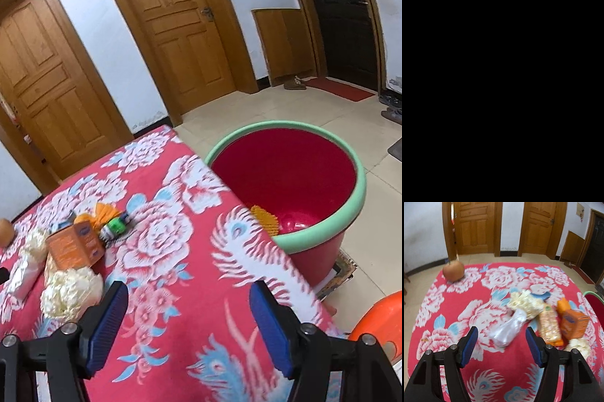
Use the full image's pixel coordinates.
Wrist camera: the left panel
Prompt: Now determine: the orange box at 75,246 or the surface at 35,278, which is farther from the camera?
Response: The surface at 35,278 is more distant.

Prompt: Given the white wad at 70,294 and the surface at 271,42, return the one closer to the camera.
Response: Looks like the white wad at 70,294.

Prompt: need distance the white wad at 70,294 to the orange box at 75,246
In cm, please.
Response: Just about 5.2 centimeters.

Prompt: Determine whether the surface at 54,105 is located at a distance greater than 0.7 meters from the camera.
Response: Yep.

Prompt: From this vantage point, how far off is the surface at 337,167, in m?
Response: Looks like 0.305 meters.

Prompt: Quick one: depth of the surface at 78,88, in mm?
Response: About 1554 millimeters from the camera.

